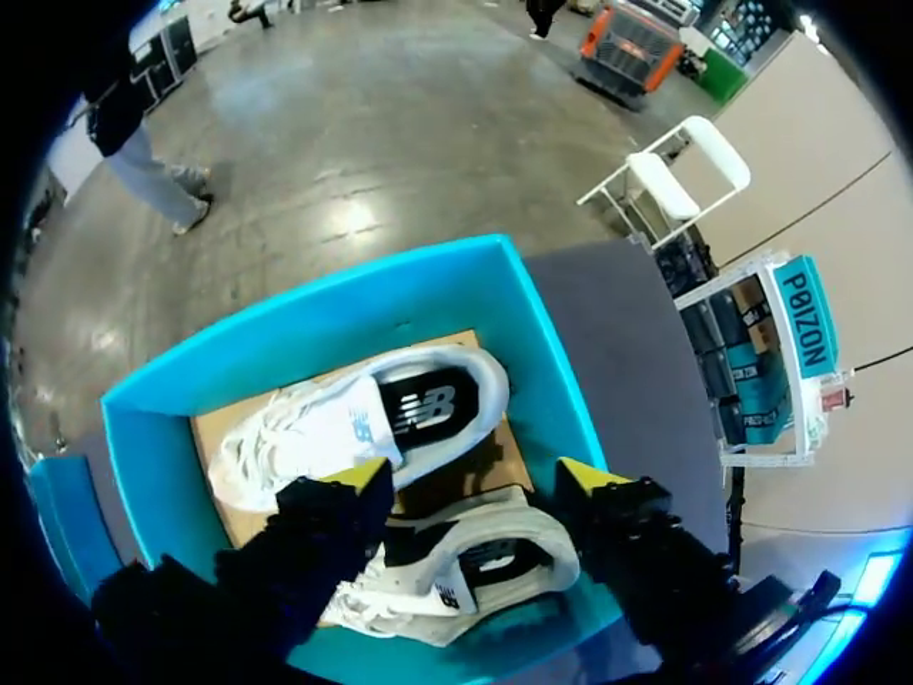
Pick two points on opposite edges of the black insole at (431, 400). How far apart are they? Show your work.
True size ≈ 4.3 cm
Edges: (424, 374), (442, 438)
Size in pixels = √((442 − 424)² + (438 − 374)²) = 66 px
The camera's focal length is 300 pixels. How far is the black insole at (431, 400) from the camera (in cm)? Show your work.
Distance from the camera = focal length × true size / size in pixels = 300 × 4.3 / 66 = 19.5 cm
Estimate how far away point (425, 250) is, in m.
0.17
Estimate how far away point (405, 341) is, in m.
0.28
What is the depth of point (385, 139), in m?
1.32
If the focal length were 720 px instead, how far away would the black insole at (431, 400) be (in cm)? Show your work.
Distance from the camera = focal length × true size / size in pixels = 720 × 4.3 / 66 = 46.9 cm
